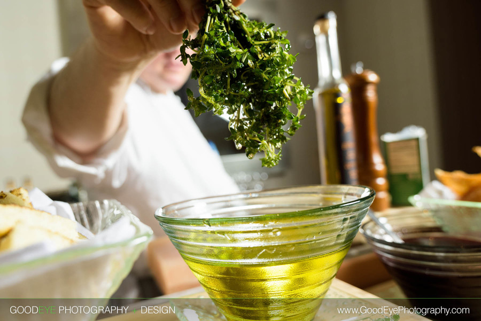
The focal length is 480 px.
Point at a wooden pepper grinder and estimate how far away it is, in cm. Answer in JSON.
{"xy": [369, 134], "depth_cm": 80.9}
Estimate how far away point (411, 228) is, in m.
0.578
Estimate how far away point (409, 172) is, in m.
0.839
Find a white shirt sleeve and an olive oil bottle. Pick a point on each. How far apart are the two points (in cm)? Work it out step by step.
White shirt sleeve: at (59, 150), depth ≈ 81.6 cm
Olive oil bottle: at (333, 109), depth ≈ 74.6 cm
Offset across the image ≈ 46.0 cm
Depth offset = 81.6 - 74.6 = 7.0 cm
Total distance = √(offset across the image² + depth offset²) = √(46.0² + 7.0²) = 46.5 cm
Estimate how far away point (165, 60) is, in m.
1.006
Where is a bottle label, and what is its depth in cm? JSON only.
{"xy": [346, 138], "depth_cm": 74.7}
